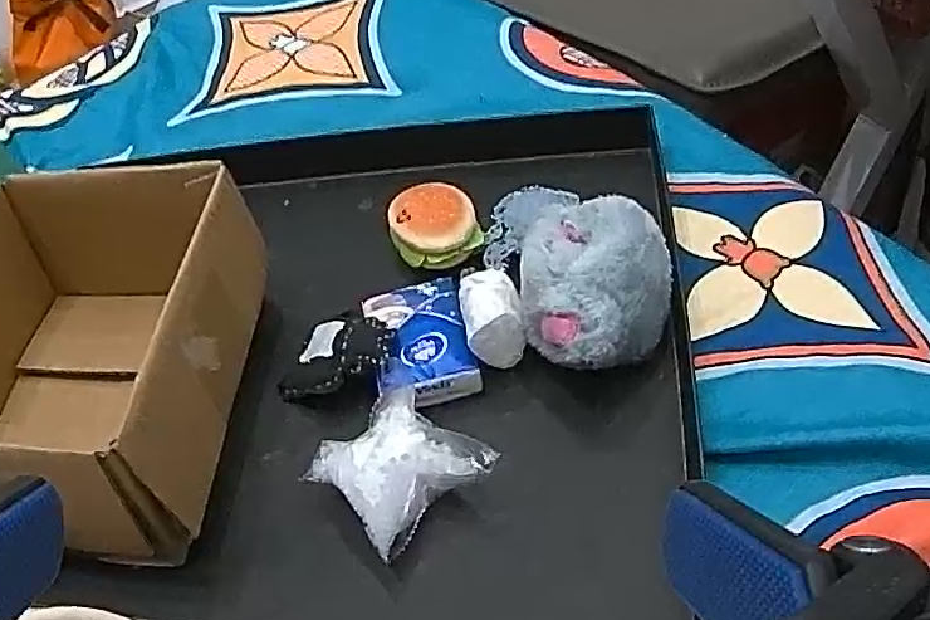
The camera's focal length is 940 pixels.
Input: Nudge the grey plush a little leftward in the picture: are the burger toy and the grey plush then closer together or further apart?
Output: closer together
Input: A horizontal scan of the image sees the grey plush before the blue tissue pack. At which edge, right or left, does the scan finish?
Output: left
